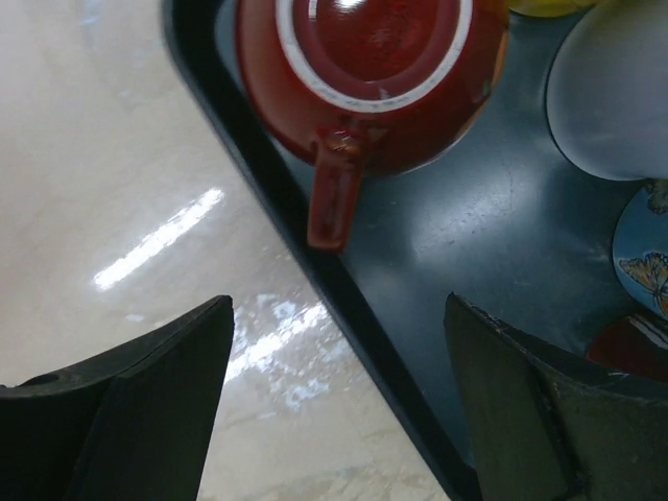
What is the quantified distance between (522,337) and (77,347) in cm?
25.1

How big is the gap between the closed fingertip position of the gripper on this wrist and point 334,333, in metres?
0.093

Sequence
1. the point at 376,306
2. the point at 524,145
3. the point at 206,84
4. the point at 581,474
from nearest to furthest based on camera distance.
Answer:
1. the point at 581,474
2. the point at 206,84
3. the point at 524,145
4. the point at 376,306

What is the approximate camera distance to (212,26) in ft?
0.609

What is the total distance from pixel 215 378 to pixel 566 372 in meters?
0.097

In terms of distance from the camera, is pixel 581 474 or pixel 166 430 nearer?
pixel 581 474

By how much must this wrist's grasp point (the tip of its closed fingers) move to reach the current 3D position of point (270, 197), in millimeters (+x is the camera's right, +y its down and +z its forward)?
(-32, -46, 43)

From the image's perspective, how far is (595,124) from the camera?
0.171 meters

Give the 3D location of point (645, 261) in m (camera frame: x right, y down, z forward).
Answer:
(0.144, 0.002, 0.192)

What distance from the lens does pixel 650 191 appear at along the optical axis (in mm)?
199

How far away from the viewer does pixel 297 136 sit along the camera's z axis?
153 mm

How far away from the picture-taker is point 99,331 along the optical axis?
241 mm

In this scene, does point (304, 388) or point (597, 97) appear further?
point (304, 388)

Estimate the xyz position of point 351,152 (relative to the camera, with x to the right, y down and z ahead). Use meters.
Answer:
(0.003, -0.034, 0.135)

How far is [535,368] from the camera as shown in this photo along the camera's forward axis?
0.081 meters

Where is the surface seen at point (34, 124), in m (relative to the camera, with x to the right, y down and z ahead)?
(-0.156, -0.067, 0.206)

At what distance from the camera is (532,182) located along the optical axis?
20.9 cm

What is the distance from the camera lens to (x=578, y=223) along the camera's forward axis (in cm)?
21.5

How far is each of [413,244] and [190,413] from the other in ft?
0.480

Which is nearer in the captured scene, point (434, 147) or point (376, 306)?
point (434, 147)

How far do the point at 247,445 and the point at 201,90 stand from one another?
0.213m

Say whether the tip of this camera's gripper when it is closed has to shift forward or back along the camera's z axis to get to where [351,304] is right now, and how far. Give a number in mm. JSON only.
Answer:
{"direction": "forward", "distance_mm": 69}

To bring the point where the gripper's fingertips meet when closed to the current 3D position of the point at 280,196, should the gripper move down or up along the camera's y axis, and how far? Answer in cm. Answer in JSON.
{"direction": "up", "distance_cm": 4.7}

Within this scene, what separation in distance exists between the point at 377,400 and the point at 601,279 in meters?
0.145

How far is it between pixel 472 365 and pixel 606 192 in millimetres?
149

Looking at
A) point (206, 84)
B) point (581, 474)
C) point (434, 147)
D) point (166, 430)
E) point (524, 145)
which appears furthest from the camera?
point (524, 145)

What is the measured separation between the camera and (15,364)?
0.249 metres
